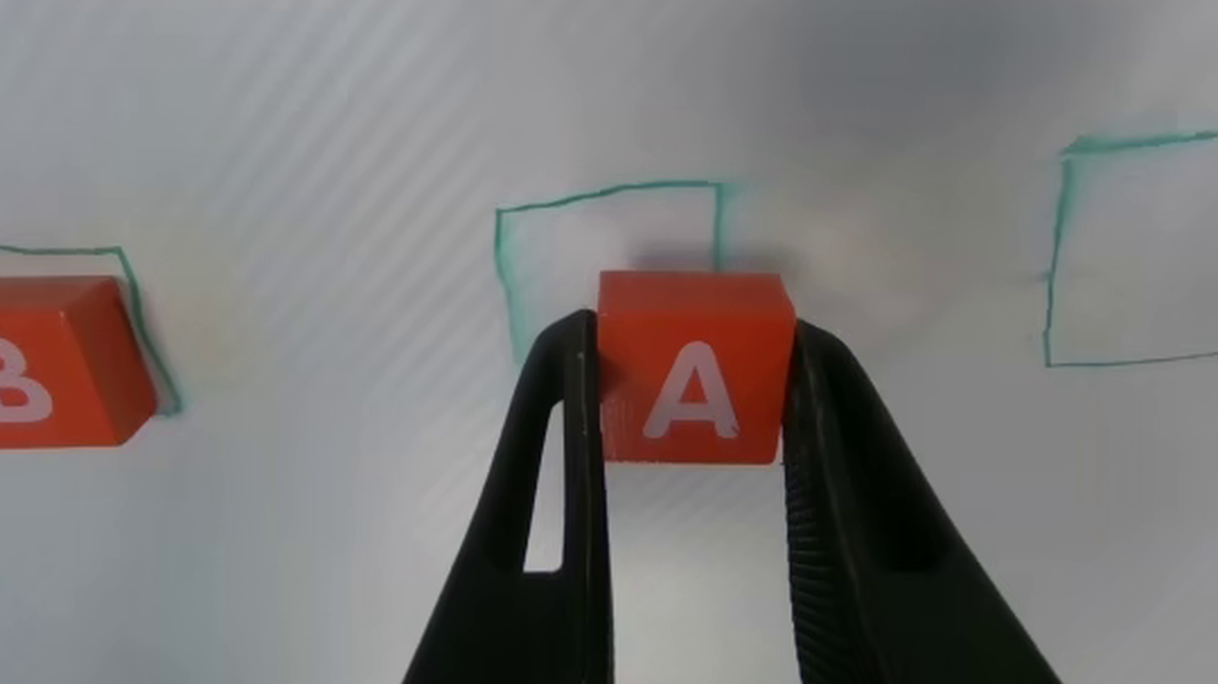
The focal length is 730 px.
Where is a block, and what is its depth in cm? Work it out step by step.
Pixel: (28, 348)
Edges: (32, 279), (36, 446)
Size in the image = sqrt((36 - 32)**2 + (446 - 279)**2) = 167 px
True size ~ 3.1 cm
Depth = focal length * true size / size in the image = 730 * 3.1 / 167 = 13.6 cm
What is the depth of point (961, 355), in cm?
15.4
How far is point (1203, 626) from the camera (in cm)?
19.9
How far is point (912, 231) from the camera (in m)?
0.140
